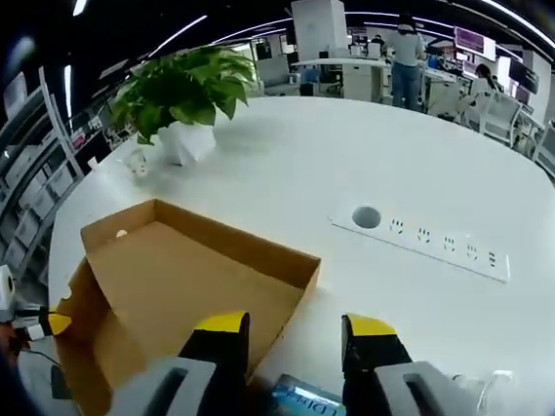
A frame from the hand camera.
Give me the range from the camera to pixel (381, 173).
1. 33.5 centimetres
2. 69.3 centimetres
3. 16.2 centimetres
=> 1.
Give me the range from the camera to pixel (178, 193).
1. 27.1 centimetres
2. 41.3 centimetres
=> 2.
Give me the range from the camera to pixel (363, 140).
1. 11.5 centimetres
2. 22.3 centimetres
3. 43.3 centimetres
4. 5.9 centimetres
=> 3.
